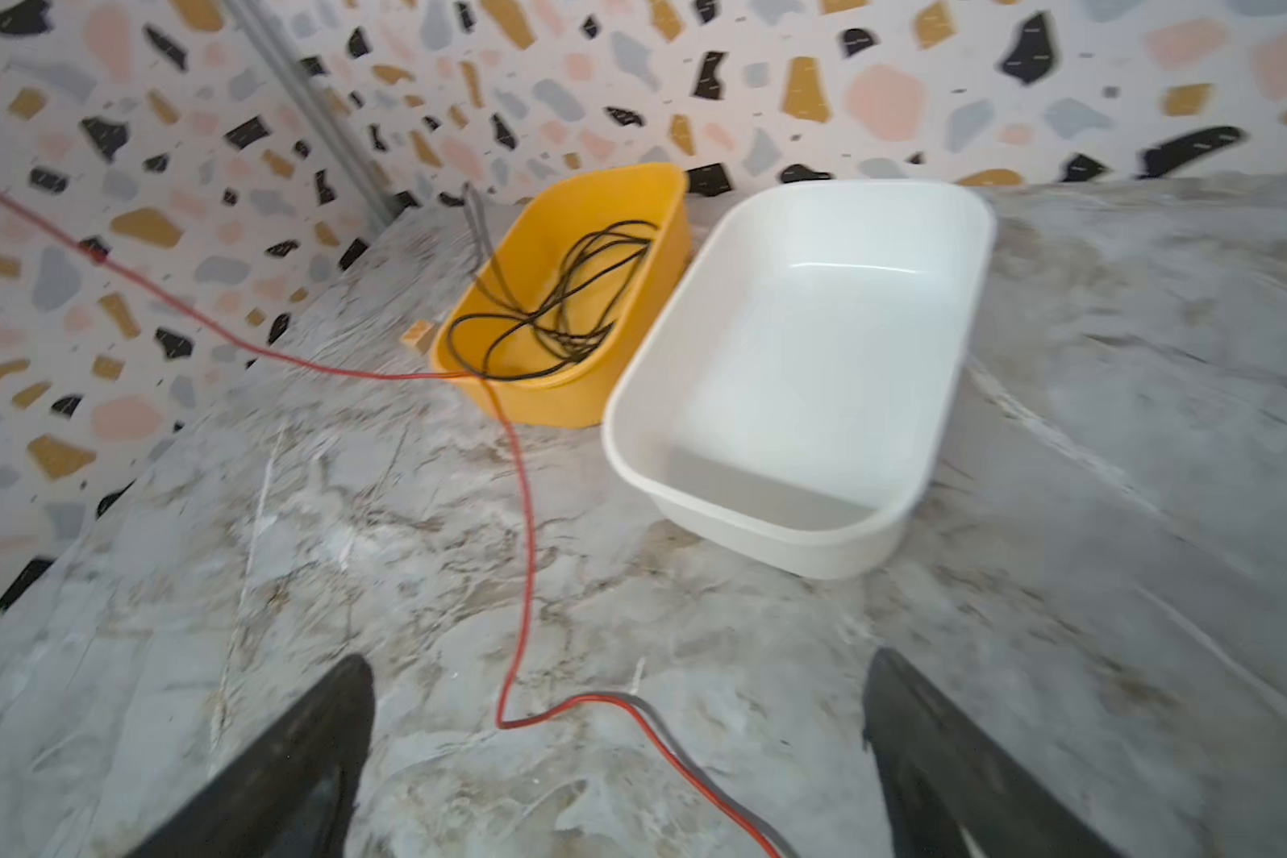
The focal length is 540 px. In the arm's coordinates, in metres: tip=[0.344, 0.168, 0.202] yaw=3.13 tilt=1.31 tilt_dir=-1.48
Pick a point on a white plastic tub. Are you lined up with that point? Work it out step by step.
White plastic tub: pixel (785, 392)
Spot straight below the gripper: (776, 856)
Error right in the picture ≈ 0.054 m
Error up in the picture ≈ 0.213 m
Picture right, in the arm's axes = (cos(yaw), sin(yaw)) = (cos(3.13), sin(3.13)) = (-1.000, 0.012)
Picture up, in the arm's axes = (-sin(yaw), cos(yaw)) = (-0.012, -1.000)
Move = error right × picture right + error up × picture up = 0.054 × (-1.000, 0.012) + 0.213 × (-0.012, -1.000) = (-0.057, -0.212) m
New position = tip + move = (0.344, 0.168) + (-0.057, -0.212) = (0.287, -0.044) m
Distance to move = √((-0.057)² + (-0.212)²) = 0.220 m
Lined up (within 0.02 m)? 0.220 ≥ 0.02, so no
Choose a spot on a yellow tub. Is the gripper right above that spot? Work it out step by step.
Yellow tub: pixel (564, 399)
Spot straight below the gripper: (776, 856)
Error right in the picture ≈ -0.085 m
Error up in the picture ≈ 0.216 m
Picture right, in the arm's axes = (cos(yaw), sin(yaw)) = (cos(3.13), sin(3.13)) = (-1.000, 0.012)
Picture up, in the arm's axes = (-sin(yaw), cos(yaw)) = (-0.012, -1.000)
Move = error right × picture right + error up × picture up = -0.085 × (-1.000, 0.012) + 0.216 × (-0.012, -1.000) = (0.082, -0.217) m
New position = tip + move = (0.344, 0.168) + (0.082, -0.217) = (0.426, -0.049) m
Distance to move = √(0.082² + (-0.217)²) = 0.232 m
Lined up (within 0.02 m)? 0.232 ≥ 0.02, so no
